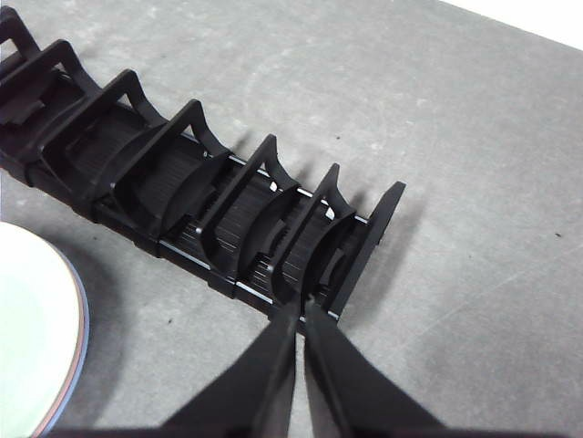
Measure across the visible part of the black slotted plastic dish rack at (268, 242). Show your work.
True size ≈ 12.7 cm
Edges: (137, 245), (200, 104)
Size in pixels = √((200 - 137)² + (245 - 104)²) = 154 px
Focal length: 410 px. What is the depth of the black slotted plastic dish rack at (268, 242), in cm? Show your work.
Depth = focal length · true size / size in pixels = 410 · 12.7 / 154 = 33.8 cm
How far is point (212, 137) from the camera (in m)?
0.363
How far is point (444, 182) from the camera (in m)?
0.402
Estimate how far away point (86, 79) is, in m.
0.410
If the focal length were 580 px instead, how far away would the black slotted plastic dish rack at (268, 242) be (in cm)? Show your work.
Depth = focal length · true size / size in pixels = 580 · 12.7 / 154 = 47.8 cm
